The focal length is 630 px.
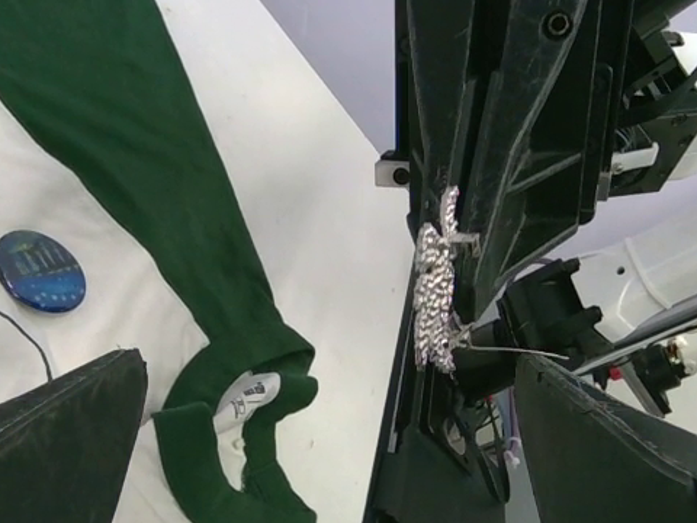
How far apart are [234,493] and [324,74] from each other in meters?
0.57

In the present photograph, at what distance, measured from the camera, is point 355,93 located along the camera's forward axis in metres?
0.77

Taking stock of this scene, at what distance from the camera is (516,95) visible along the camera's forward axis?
16.4 centimetres

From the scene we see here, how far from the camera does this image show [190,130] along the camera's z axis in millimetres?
442

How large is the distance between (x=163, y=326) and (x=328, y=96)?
0.42 metres

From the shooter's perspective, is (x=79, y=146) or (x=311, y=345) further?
(x=311, y=345)

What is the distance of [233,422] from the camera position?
0.30 meters

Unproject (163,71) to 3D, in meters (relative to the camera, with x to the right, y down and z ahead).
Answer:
(-0.131, -0.133, 0.450)

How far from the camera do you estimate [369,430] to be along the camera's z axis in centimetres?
44.3

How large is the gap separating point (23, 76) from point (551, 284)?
0.40 m

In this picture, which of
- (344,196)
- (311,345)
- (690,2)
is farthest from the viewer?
(344,196)

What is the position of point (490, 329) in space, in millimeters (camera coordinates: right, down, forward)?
(126, 61, 559)

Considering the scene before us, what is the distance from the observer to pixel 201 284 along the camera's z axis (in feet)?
1.21

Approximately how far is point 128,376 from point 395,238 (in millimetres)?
516

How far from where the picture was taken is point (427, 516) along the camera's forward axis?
445 mm

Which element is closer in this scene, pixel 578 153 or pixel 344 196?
pixel 578 153

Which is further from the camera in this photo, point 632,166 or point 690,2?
point 632,166

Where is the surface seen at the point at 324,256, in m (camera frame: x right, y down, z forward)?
(-0.020, -0.004, 0.513)

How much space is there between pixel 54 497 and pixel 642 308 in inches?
18.36

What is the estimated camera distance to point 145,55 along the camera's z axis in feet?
1.45

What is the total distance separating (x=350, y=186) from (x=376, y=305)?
0.14 meters

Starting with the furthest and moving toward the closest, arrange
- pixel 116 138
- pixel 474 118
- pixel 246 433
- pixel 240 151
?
1. pixel 240 151
2. pixel 116 138
3. pixel 246 433
4. pixel 474 118

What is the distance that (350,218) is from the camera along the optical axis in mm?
584
